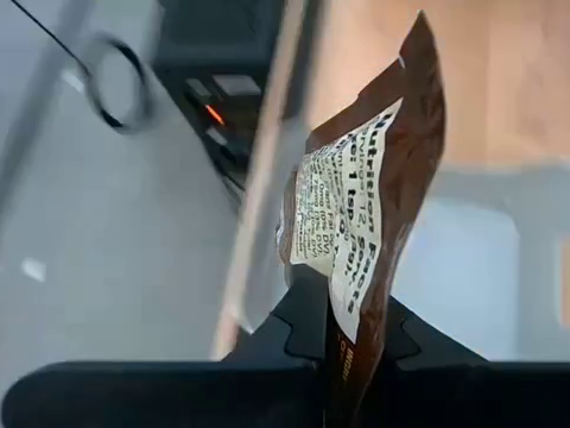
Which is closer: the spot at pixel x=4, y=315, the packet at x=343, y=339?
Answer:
The packet at x=343, y=339.
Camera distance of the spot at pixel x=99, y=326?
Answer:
117.1 centimetres.
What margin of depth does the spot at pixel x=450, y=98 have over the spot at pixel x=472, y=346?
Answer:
6.5 centimetres.
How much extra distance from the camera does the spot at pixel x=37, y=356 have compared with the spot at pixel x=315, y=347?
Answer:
110.8 centimetres.
